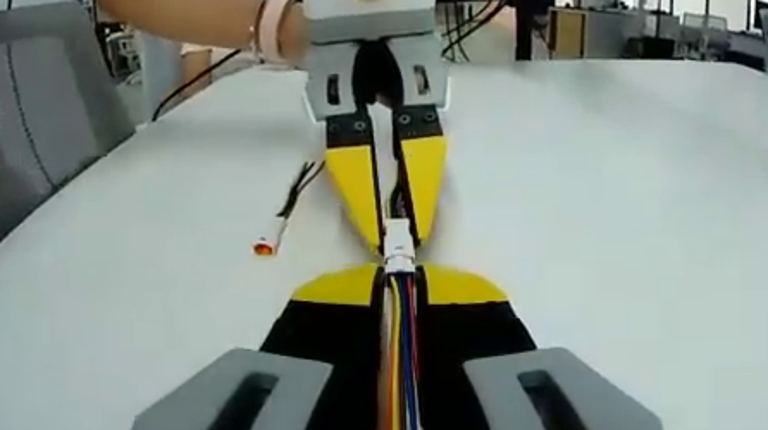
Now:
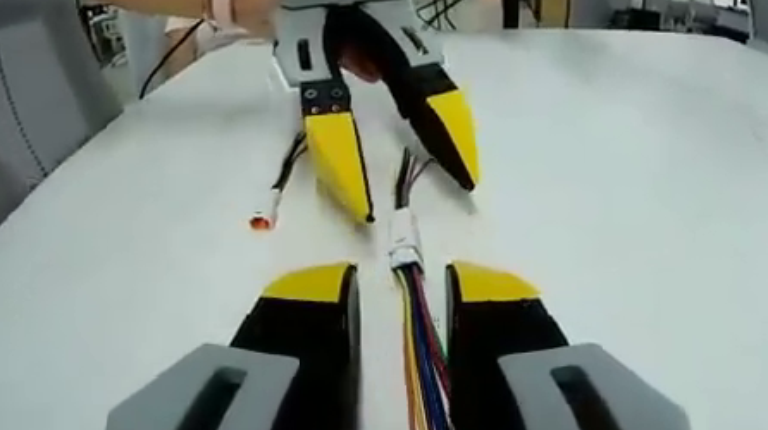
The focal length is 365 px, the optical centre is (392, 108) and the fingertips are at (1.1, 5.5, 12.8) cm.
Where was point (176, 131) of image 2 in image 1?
[188, 153]
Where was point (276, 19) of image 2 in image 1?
[307, 54]
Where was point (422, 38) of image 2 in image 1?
[427, 71]
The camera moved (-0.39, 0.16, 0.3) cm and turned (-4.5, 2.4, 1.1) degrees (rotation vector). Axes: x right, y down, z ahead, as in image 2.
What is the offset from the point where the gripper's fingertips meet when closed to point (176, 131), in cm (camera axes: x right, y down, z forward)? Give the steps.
In image 1: (188, 153)
Lens distortion: too large to triangulate
Estimated depth ~ 25.7 cm
Right of the camera ~ -17.4 cm
Down from the camera ~ 1.8 cm
Offset = (right, down, depth) - fingertips = (-17.4, 1.8, 25.7) - (1.1, 5.5, 12.8) = (-18.5, -3.7, 12.9) cm
Would the fingertips close on that exact spot? no
